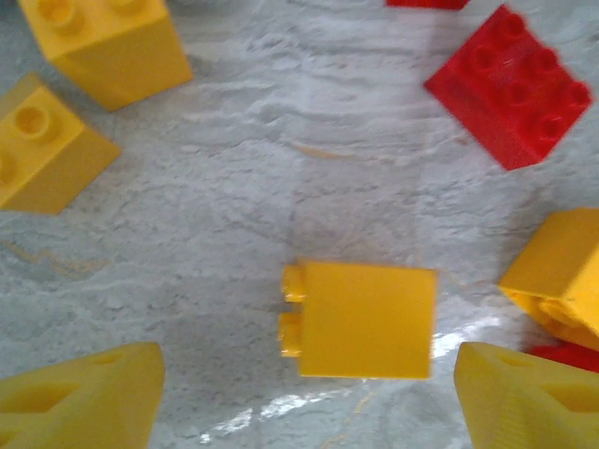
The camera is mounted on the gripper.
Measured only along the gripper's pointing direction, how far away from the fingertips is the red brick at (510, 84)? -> 62 mm
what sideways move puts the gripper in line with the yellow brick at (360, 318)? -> 15 mm to the right
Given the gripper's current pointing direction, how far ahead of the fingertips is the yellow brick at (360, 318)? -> 14 mm
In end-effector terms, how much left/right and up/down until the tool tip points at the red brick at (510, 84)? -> 67 mm to the right and 62 mm up
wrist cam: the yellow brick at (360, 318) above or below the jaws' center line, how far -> 3 mm up
